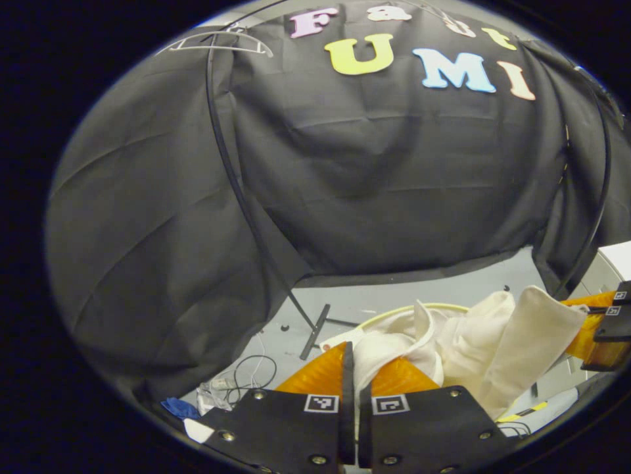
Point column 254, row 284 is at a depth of 0.640 meters.
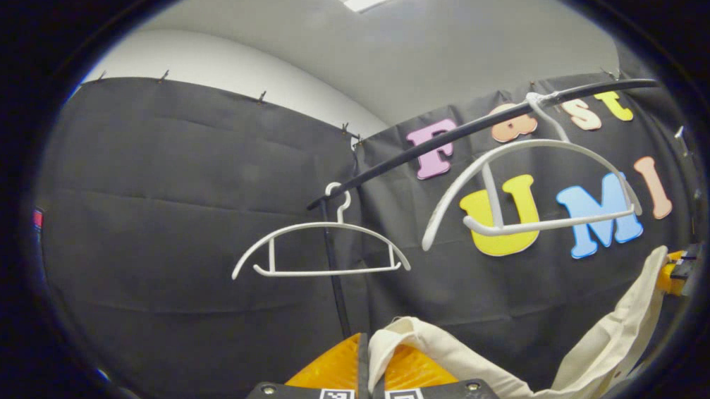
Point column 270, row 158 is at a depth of 0.996 meters.
